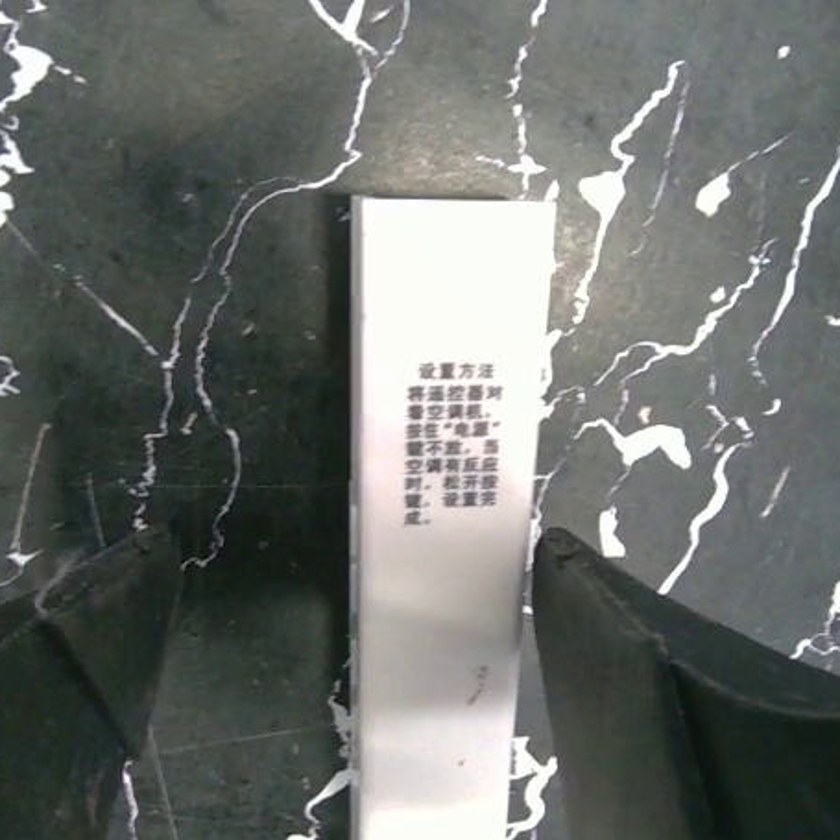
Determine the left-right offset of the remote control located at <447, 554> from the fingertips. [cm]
It's 1.7 cm to the right.
